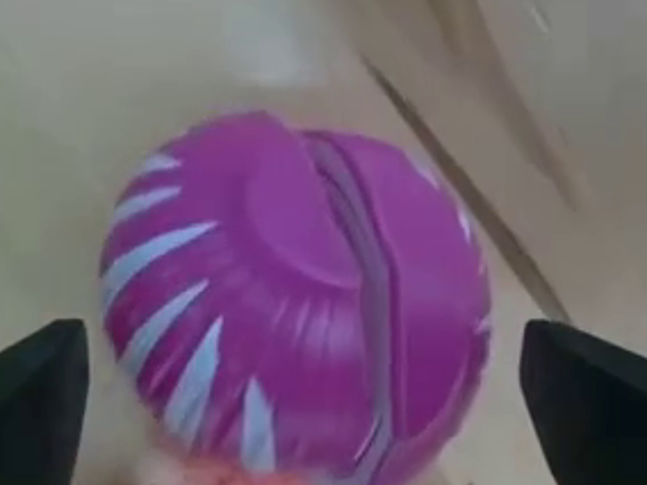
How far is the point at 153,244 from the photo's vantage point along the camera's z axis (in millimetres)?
93

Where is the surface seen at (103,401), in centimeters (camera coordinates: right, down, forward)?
(-4.5, 3.2, 14.7)

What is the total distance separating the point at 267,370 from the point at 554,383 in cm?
4.0

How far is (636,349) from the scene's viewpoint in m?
0.134

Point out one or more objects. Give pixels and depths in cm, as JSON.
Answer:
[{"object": "purple ball", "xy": [295, 301], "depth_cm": 9.0}]

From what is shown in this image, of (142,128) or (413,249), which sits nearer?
(413,249)

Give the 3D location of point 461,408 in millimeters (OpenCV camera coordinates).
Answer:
(18, 22, 103)

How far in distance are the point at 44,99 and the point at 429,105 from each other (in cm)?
6.8

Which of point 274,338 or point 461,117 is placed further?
point 461,117

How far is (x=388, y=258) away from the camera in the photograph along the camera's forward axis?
9.5 centimetres

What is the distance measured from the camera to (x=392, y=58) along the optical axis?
122mm

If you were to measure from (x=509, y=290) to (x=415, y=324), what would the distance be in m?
0.043

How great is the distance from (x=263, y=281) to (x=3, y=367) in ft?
0.105

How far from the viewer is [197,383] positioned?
0.294 feet

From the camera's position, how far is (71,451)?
9.4 centimetres

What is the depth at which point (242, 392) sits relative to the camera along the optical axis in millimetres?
89

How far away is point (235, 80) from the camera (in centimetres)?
12.6

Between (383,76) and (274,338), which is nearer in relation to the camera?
(274,338)
